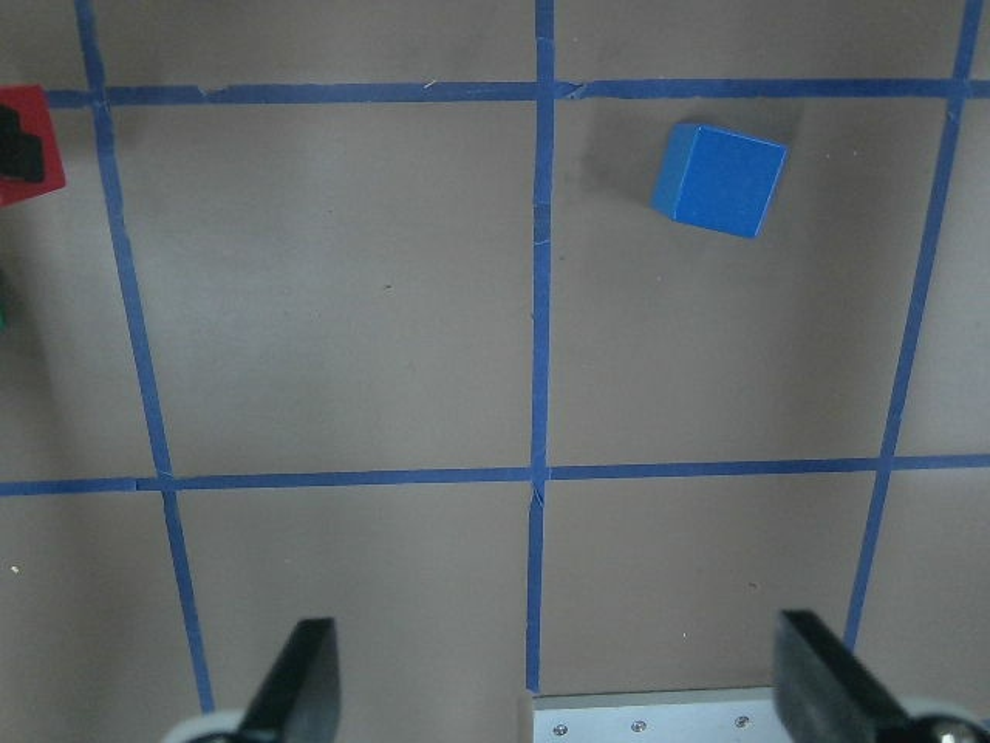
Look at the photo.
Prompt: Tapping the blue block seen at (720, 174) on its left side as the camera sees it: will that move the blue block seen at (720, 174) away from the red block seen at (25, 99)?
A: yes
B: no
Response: A

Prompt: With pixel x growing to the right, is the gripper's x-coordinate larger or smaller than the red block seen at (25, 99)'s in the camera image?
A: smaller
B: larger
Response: B

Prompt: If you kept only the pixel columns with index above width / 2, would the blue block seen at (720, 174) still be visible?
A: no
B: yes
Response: B

